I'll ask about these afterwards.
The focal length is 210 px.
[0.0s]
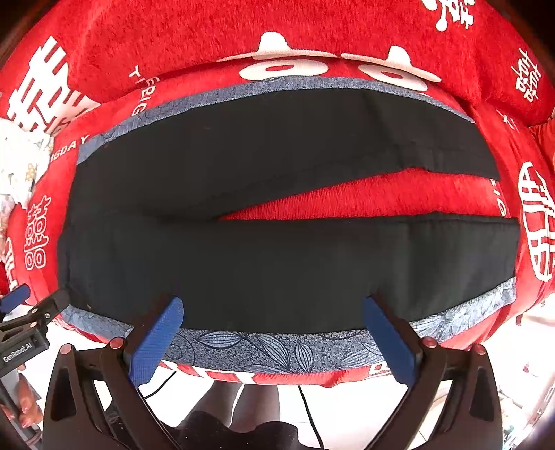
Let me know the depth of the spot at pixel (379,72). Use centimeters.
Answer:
Approximately 24.6cm.
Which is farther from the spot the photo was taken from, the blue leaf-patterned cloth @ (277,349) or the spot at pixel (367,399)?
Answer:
Looks like the spot at pixel (367,399).
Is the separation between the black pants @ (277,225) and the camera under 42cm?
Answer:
yes
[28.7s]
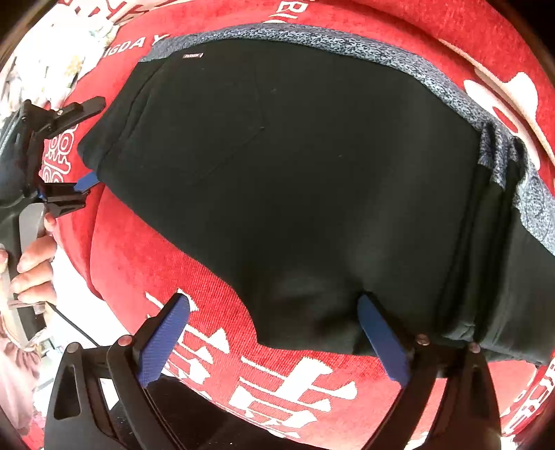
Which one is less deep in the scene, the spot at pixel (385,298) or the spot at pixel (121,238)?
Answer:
The closer one is the spot at pixel (385,298).
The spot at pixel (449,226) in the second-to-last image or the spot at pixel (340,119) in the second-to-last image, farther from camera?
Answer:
I think the spot at pixel (340,119) in the second-to-last image.
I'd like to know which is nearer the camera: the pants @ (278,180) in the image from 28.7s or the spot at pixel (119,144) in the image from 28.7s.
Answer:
Closer: the pants @ (278,180) in the image from 28.7s
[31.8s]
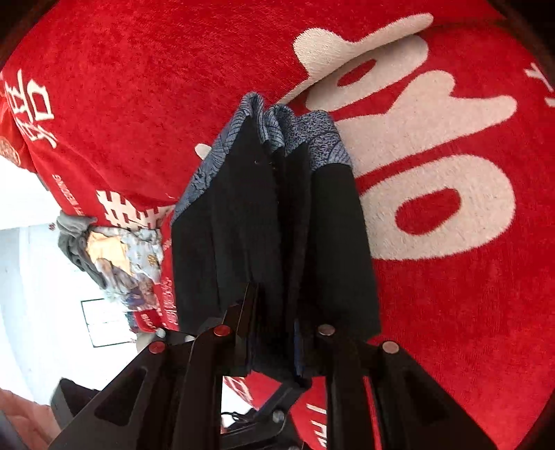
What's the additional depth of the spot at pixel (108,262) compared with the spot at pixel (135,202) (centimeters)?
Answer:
My estimate is 27.1cm.
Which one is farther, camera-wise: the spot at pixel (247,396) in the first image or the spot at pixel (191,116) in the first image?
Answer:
Farther: the spot at pixel (247,396) in the first image
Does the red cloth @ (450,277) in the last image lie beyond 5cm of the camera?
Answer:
yes
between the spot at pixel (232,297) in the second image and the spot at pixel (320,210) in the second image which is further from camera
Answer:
The spot at pixel (232,297) in the second image is further.
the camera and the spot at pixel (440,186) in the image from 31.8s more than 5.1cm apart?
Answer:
yes
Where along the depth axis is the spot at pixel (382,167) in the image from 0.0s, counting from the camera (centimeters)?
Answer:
The spot at pixel (382,167) in the image from 0.0s sits about 19.7cm away.
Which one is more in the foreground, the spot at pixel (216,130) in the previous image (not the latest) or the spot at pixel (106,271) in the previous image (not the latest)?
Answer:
That would be the spot at pixel (216,130) in the previous image (not the latest).
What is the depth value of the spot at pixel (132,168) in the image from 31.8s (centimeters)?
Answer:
Close to 32.6cm.
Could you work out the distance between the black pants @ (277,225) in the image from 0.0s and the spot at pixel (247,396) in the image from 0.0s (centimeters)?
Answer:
My estimate is 43.6cm.
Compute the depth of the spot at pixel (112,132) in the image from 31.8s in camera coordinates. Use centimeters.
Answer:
Around 22.9cm.
